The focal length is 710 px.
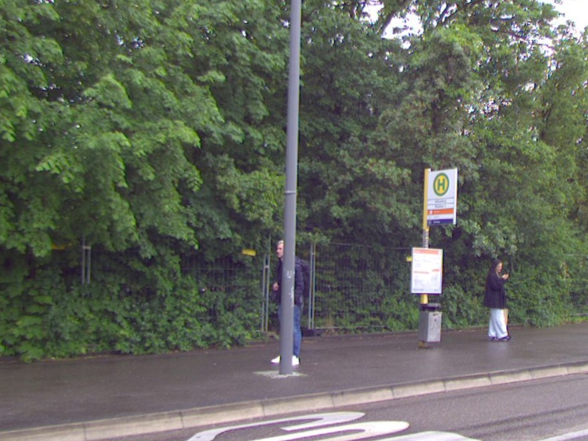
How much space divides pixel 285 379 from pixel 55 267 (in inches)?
188

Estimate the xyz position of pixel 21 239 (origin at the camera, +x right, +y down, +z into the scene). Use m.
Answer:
(-3.70, 0.27, 10.34)

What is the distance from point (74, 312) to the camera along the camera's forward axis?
1250 centimetres

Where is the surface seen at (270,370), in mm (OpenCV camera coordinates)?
(-317, 2079, 10173)

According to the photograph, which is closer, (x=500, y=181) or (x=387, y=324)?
(x=387, y=324)

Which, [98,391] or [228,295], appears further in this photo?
[228,295]

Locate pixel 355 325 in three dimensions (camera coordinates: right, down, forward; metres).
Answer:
(1.37, 2.25, 15.65)

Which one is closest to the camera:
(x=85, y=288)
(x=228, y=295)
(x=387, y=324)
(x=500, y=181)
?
(x=85, y=288)

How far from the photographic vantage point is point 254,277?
14.7m

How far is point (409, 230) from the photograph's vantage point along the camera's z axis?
53.4 ft

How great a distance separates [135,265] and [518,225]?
9.76m

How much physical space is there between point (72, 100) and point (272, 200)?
383 centimetres

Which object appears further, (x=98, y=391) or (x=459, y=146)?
(x=459, y=146)

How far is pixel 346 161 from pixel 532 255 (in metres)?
7.47

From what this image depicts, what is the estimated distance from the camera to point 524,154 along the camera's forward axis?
17.4 m

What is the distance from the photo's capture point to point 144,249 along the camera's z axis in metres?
11.8

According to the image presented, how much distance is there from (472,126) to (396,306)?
4.95 metres

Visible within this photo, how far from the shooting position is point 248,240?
1395 centimetres

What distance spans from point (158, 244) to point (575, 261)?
12.7 m

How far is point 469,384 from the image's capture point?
10.0 metres

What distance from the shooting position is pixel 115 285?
40.9ft

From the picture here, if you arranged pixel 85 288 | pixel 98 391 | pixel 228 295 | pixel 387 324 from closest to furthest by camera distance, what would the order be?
pixel 98 391 < pixel 85 288 < pixel 228 295 < pixel 387 324

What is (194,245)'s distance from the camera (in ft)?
44.7
